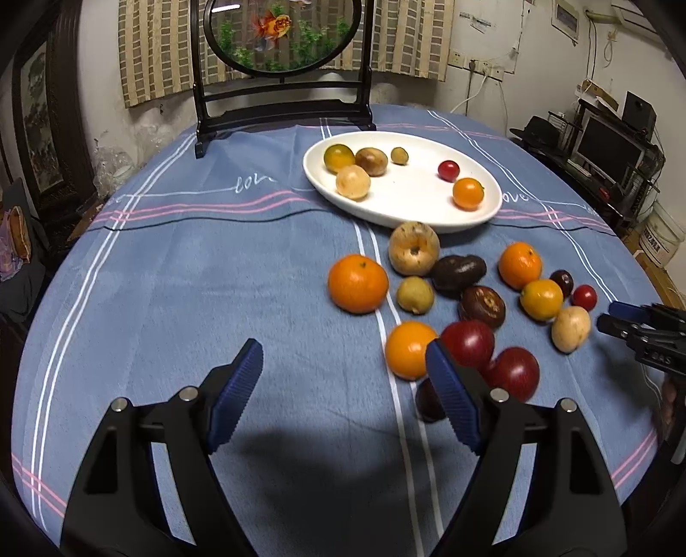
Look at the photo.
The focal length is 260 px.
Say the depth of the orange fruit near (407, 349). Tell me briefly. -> Maybe 14 centimeters.
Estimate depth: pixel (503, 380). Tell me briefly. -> Roughly 13 centimeters.
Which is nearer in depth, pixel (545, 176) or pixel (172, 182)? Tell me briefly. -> Pixel (172, 182) is nearer.
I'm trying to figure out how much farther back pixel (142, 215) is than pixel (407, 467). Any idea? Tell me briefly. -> The gap is 15 centimeters.
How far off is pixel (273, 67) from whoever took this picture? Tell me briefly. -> I'd estimate 39 centimeters.
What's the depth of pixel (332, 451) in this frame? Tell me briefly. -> Somewhere near 13 centimeters.
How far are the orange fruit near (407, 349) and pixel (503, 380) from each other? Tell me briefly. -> Approximately 6 centimeters.
